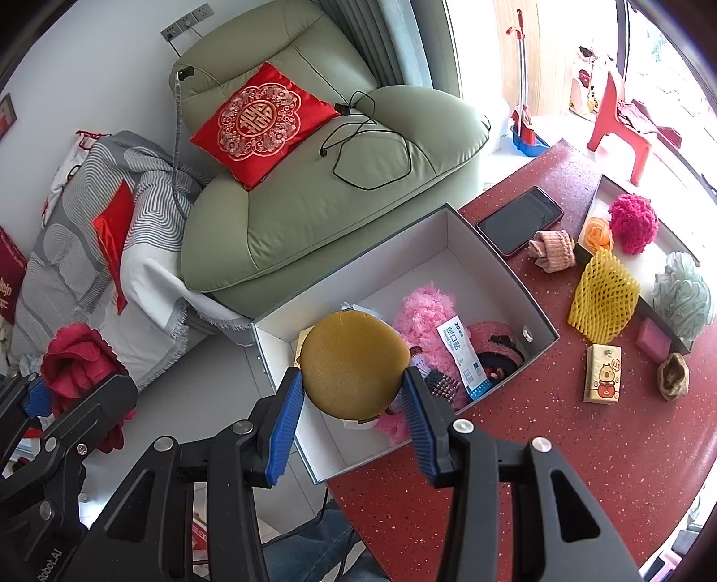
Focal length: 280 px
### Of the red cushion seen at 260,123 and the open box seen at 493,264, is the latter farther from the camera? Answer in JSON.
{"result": false}

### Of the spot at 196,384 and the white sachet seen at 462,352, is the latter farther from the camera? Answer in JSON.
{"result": false}

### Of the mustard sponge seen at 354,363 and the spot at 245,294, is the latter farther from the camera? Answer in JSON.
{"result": true}

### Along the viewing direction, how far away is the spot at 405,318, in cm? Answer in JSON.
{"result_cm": 30.8}

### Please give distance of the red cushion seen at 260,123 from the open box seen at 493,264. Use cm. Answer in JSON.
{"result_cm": 85.9}

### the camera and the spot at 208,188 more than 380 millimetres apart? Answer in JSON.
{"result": true}

